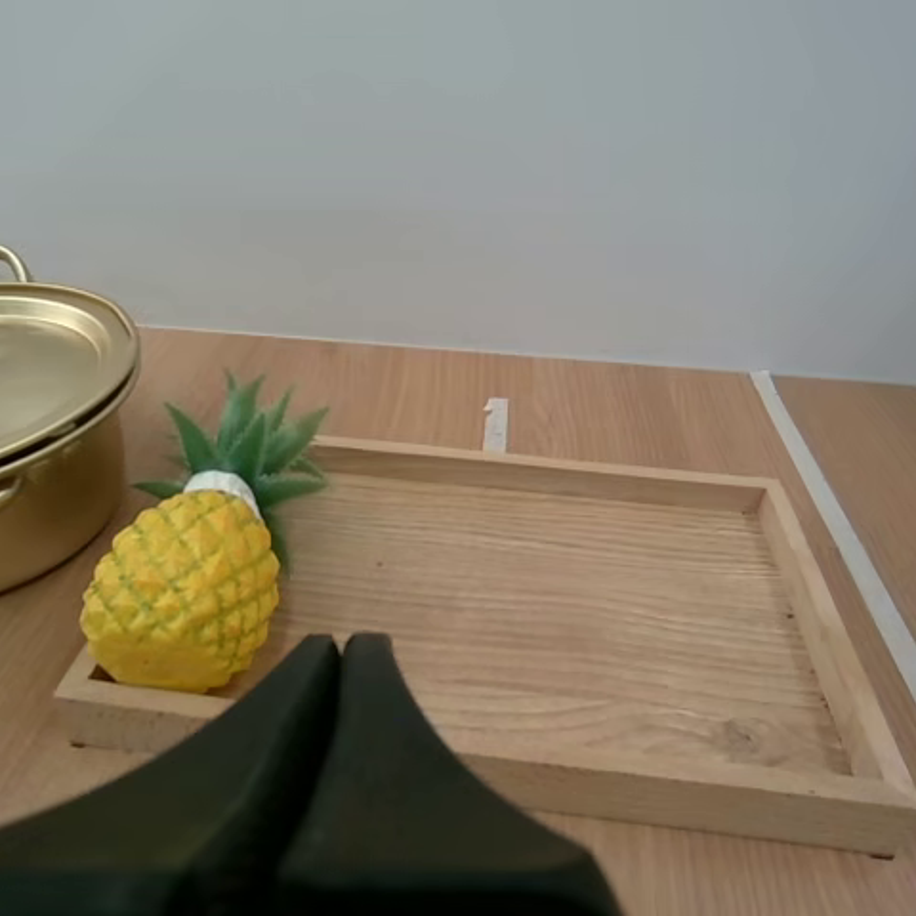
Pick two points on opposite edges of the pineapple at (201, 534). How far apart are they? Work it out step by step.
Physical size ≈ 4.7 cm
Opposite edges: (145, 510), (278, 568)
Size in the image = √((278 − 145)² + (568 − 510)²) = 145 px
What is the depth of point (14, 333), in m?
0.332
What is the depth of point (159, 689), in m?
0.234
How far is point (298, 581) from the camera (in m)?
0.299
